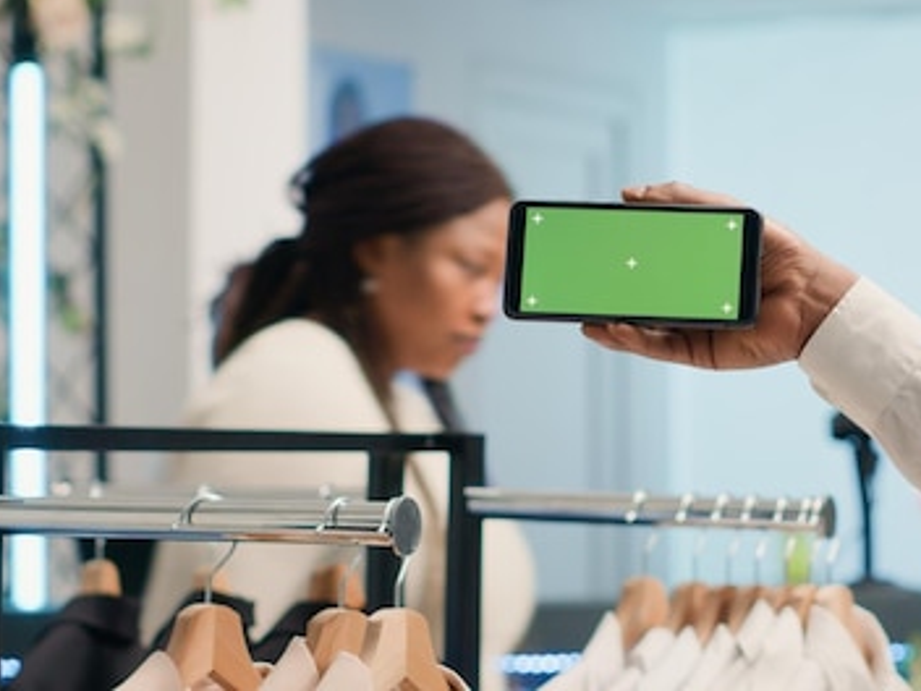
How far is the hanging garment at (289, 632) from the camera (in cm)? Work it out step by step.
Endpoints: (256, 661), (319, 602)
True span ≈ 6.8 cm
Apparent span = √((319 − 256)² + (661 − 602)²) = 86 px
Focal length ≈ 2460 px
Depth = focal length × true span / apparent span = 2460 × 6.8 / 86 = 194.5 cm
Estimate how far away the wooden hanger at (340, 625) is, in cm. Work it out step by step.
Endpoints: (323, 568), (323, 673)
True span ≈ 6.8 cm
Apparent span = 673 − 568 = 105 px
Depth = focal length × true span / apparent span = 2460 × 6.8 / 105 = 159.3 cm
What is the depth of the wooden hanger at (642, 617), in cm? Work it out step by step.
Endpoints: (631, 578), (630, 650)
True span ≈ 5.8 cm
Apparent span = √((631 − 630)² + (650 − 578)²) = 72 px
Depth = focal length × true span / apparent span = 2460 × 5.8 / 72 = 198.2 cm
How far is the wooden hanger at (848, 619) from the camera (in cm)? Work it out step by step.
Endpoints: (815, 590), (874, 655)
True span ≈ 7.1 cm
Apparent span = √((874 − 815)² + (655 − 590)²) = 88 px
Depth = focal length × true span / apparent span = 2460 × 7.1 / 88 = 198.5 cm
